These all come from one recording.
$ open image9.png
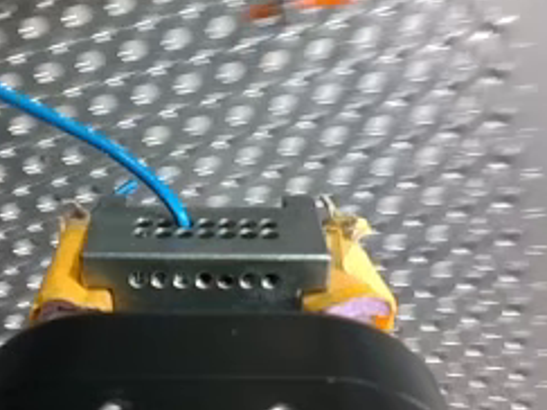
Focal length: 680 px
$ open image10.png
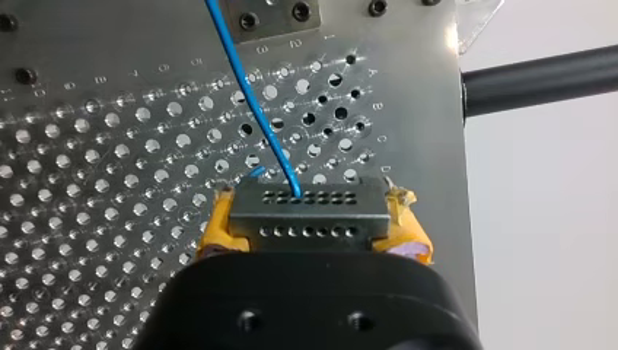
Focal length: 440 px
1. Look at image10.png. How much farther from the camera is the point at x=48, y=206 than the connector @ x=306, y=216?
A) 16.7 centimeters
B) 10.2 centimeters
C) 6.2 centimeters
A
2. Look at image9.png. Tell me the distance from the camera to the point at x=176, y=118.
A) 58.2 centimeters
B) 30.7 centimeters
B
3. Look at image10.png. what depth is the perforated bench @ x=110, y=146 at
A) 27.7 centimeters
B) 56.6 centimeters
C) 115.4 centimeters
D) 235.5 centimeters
A
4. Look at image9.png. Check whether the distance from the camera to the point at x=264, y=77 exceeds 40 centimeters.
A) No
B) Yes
A
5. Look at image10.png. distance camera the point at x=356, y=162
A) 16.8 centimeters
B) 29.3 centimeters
B
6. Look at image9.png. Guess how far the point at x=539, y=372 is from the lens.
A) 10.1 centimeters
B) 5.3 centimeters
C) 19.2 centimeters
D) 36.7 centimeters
D
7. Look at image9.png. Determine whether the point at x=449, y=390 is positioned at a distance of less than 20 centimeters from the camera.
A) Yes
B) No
B
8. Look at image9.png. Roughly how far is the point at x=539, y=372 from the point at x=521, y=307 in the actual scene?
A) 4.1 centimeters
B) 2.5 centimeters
A
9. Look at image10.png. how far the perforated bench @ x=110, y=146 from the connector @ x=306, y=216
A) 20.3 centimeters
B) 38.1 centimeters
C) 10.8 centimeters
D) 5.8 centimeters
A
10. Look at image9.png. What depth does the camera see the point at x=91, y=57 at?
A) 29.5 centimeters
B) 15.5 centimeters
A
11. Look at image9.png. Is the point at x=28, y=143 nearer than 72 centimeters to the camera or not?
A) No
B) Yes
B
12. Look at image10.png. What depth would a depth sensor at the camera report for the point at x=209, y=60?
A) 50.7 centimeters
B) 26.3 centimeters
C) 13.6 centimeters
B
